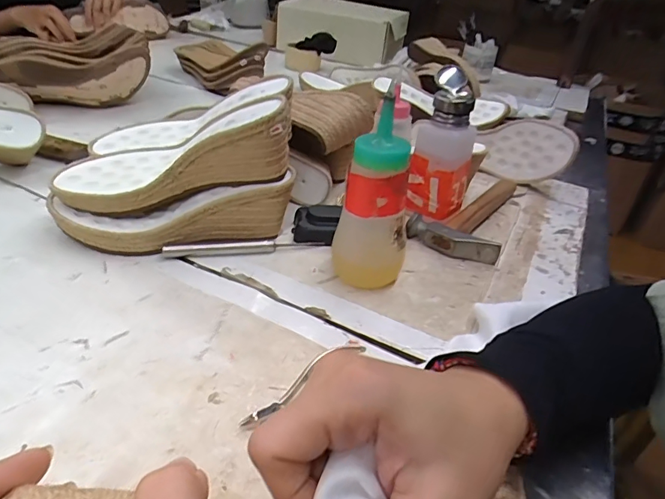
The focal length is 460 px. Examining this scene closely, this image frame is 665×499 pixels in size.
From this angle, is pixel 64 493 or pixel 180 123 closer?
pixel 64 493

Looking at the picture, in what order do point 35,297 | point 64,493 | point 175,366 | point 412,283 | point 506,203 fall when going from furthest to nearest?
point 506,203 → point 412,283 → point 35,297 → point 175,366 → point 64,493

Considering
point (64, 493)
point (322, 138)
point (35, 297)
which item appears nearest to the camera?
point (64, 493)

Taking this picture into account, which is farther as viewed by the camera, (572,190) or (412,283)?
(572,190)

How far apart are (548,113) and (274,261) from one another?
0.74 m

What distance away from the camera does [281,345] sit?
33.2cm

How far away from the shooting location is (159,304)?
362 mm

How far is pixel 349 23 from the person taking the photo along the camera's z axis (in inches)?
41.56

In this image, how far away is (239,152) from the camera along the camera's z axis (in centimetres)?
39.6

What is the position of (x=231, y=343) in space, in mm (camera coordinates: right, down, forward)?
(-73, 68, 332)

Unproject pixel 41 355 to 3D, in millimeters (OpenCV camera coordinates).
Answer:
(-194, 70, 302)

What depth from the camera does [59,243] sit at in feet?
1.35

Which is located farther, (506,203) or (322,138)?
(506,203)

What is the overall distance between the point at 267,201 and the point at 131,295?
0.463 feet

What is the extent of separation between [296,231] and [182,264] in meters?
0.11

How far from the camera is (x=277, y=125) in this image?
1.245ft

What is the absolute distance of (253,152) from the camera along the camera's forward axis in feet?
1.29

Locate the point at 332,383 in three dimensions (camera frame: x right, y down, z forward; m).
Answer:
(0.000, 0.049, 0.166)

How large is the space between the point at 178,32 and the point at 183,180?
3.535ft

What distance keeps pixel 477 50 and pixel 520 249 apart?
73.5cm

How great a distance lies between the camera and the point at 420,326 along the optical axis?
1.214 ft

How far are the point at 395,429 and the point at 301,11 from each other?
113.9 cm

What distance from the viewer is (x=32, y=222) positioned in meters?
0.44
